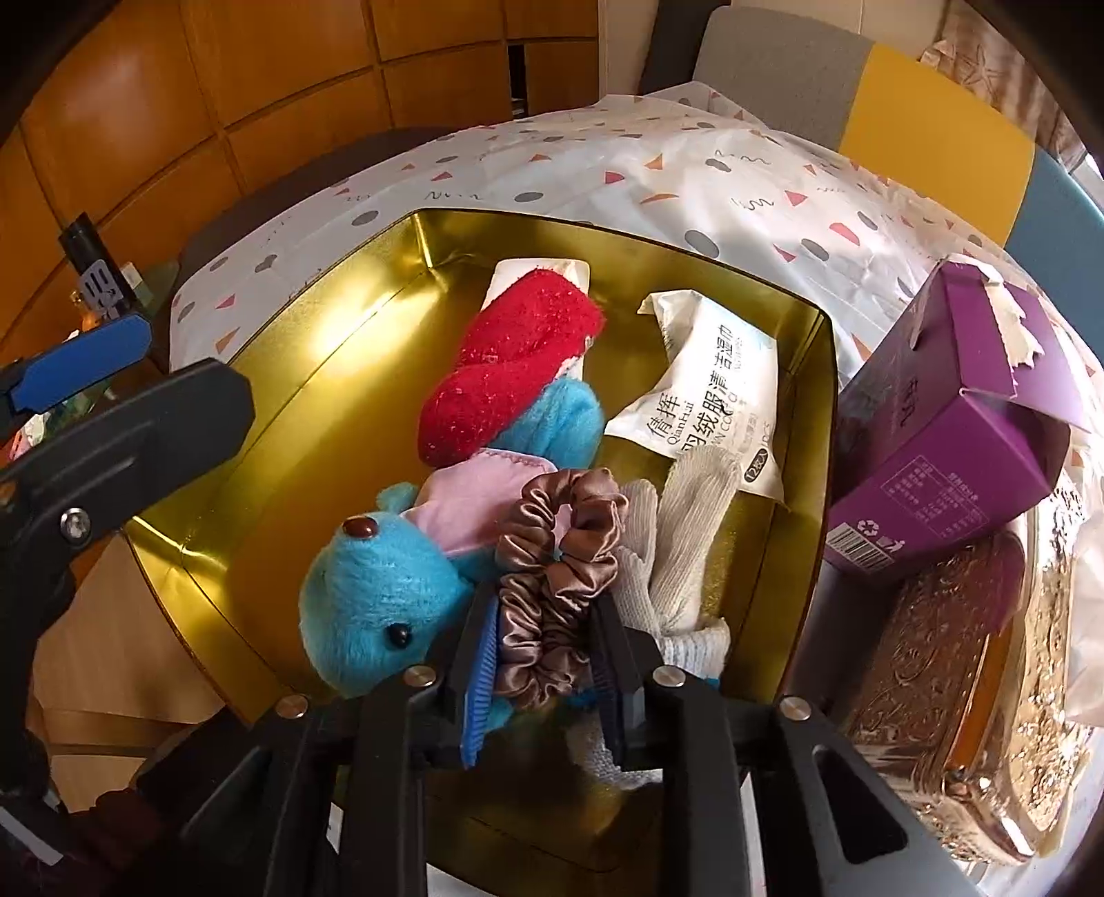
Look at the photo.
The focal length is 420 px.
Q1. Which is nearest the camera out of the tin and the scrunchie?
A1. the scrunchie

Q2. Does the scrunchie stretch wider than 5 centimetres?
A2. nope

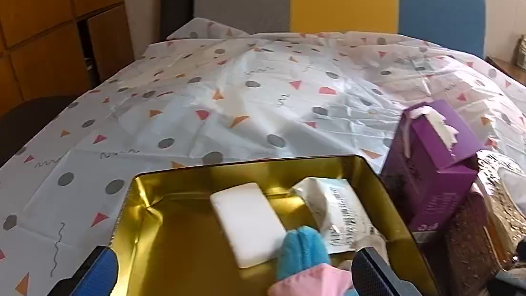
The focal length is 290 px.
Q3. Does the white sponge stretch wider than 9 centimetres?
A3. nope

